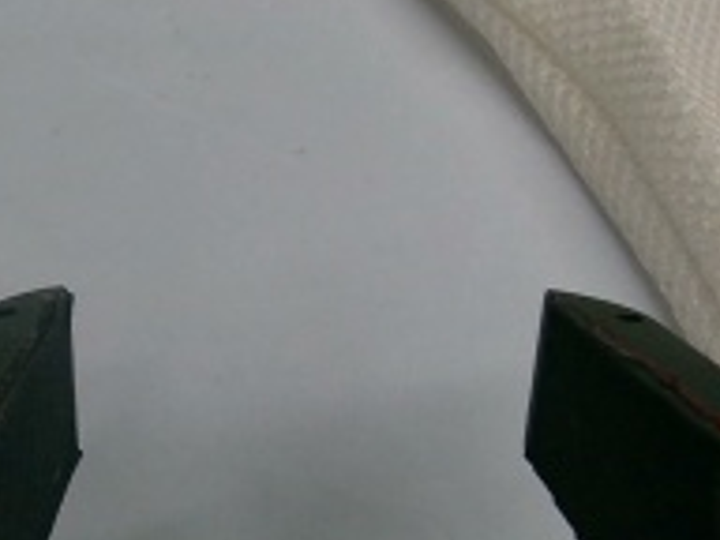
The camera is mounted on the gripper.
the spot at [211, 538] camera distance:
118 mm
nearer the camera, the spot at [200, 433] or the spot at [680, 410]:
The spot at [680, 410]
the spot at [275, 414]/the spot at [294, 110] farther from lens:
The spot at [294, 110]
